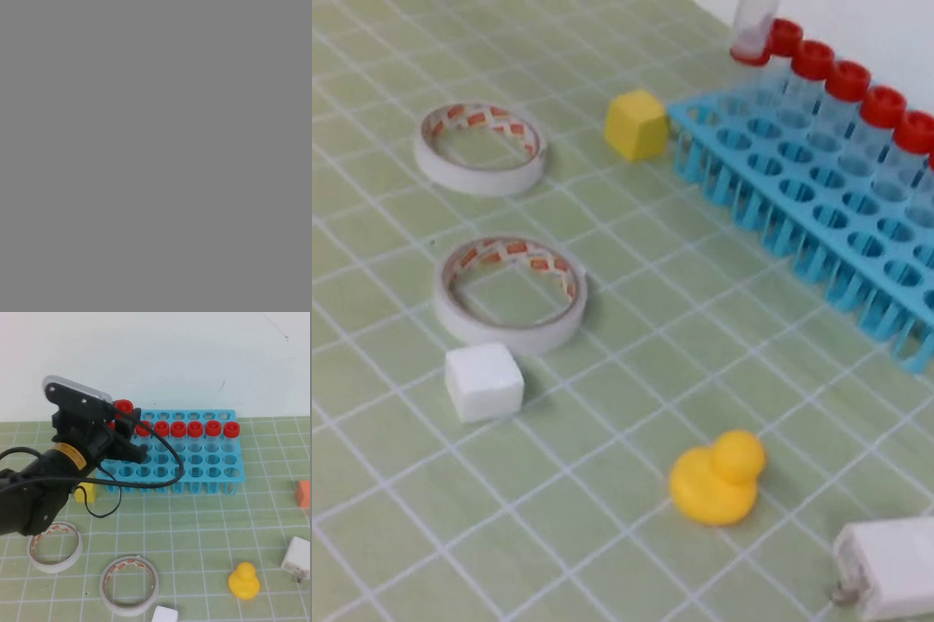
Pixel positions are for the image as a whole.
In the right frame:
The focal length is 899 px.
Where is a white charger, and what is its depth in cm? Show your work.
Pixel: (900, 564)
Edges: (891, 519), (900, 618)
Size in the image = sqrt((900 - 891)^2 + (618 - 519)^2) = 99 px
Real size: about 5.0 cm
Depth = focal length * real size / size in the image = 899 * 5.0 / 99 = 45.4 cm
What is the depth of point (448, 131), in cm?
66.5
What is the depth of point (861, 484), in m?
0.523
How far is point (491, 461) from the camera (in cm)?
47.8
